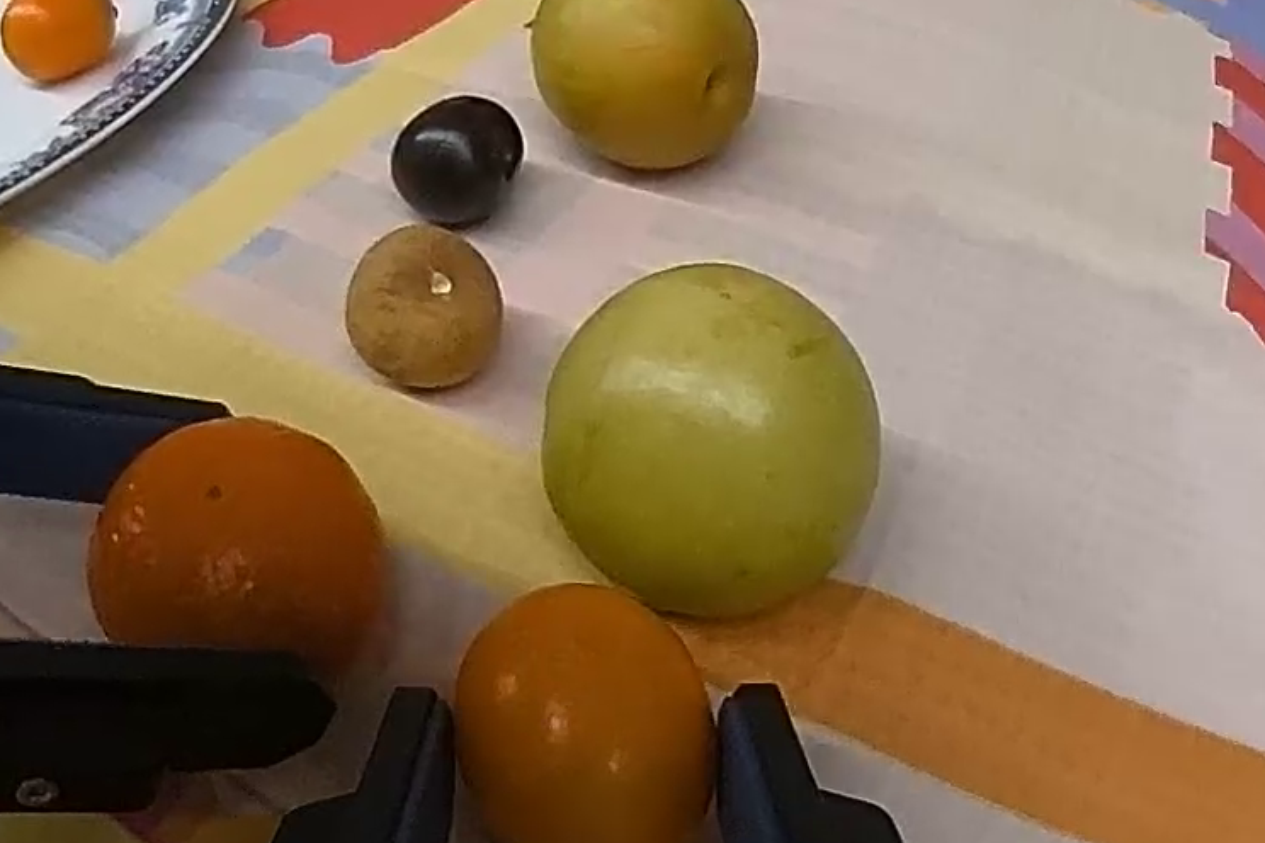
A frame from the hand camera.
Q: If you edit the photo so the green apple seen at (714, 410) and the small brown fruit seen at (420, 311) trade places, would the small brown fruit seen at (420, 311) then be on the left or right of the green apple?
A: right
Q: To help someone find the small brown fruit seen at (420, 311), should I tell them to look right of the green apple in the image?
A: no
